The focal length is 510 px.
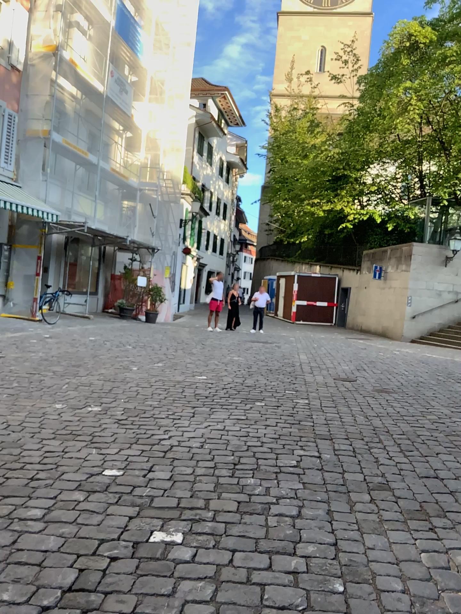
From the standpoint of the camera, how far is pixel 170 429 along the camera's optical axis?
164 inches

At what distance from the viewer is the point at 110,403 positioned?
4.79 metres

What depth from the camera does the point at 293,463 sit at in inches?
141

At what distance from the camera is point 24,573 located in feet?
6.75

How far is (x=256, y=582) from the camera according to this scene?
210cm

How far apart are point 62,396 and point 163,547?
2.89 m

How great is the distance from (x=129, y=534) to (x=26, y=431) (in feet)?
5.86

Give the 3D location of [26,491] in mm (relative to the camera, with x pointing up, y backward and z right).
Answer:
(-1052, -2826, -1115)

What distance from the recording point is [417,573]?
2.27 m

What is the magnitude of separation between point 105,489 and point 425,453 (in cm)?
248

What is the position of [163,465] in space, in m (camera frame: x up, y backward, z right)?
(-1.08, -3.36, -0.43)

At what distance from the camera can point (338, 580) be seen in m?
2.16

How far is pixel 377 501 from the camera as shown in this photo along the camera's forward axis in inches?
119

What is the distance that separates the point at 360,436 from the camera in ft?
14.3

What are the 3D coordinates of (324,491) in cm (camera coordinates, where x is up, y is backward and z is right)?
(-116, -310, 57)
